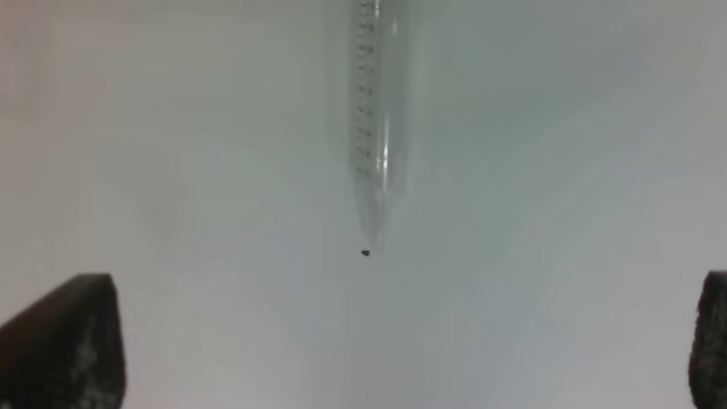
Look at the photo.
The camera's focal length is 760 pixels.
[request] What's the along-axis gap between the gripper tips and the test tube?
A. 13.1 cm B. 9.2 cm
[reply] A.
